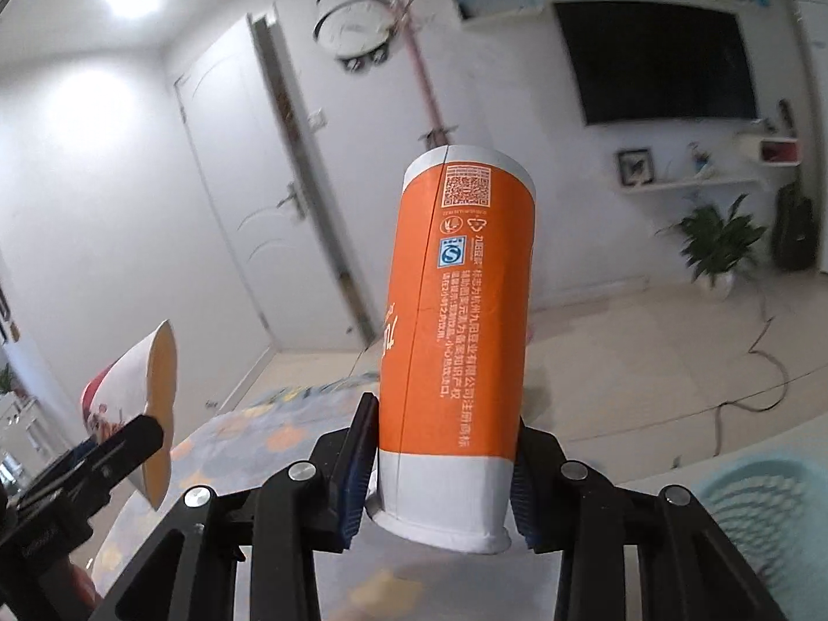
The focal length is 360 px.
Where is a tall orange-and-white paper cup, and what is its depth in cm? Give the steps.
Position in the image: (463, 240)
Endpoints: (385, 342), (524, 353)
Size in pixels = √((524 − 385)² + (353 − 342)²) = 139 px
True size ≈ 3.7 cm
Depth = focal length × true size / size in pixels = 360 × 3.7 / 139 = 9.6 cm
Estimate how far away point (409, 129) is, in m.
1.507
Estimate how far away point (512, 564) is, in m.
0.205
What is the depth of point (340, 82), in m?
1.425
